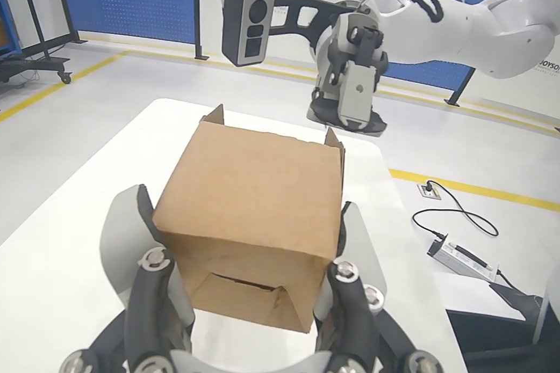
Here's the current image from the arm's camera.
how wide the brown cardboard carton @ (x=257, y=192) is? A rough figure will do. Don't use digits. Eight centimetres.
